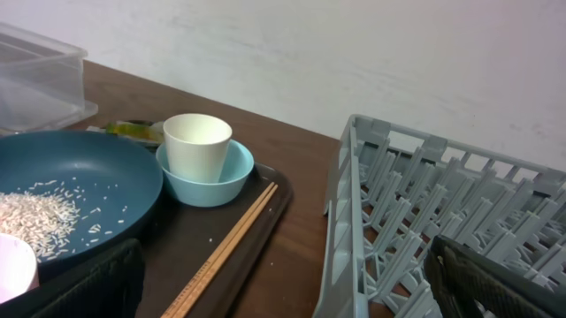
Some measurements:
If the gripper is at the image centre, which way, left or right, must it move in the image to reach the pink cup located at (x=19, y=263)? -> left
Is the claim 'the white cup located at (x=197, y=132) is nearer the camera than the pink cup located at (x=19, y=263)' true? -> no
Going to the white cup located at (x=197, y=132) and then back again, does the gripper move leftward first, in the camera's view? -> yes
In the camera's view, which way, left or right, should the white cup located at (x=197, y=132) be pushed to move it away from the gripper? -> left
Measuring in pixels up from the bottom edge of the photo, is the white cup located at (x=197, y=132) at a greater height than the pink cup located at (x=19, y=263)? -> yes
Would the pink cup located at (x=19, y=263) survive a crop that discards everything to the left of the gripper? -> no
